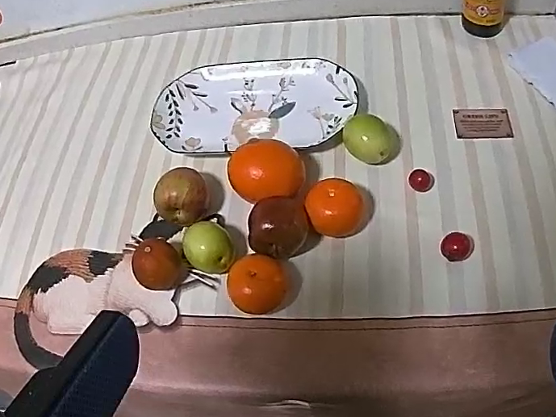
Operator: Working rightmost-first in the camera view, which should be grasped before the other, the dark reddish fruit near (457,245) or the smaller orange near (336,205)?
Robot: the dark reddish fruit
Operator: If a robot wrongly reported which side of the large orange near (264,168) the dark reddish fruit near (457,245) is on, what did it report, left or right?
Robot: left
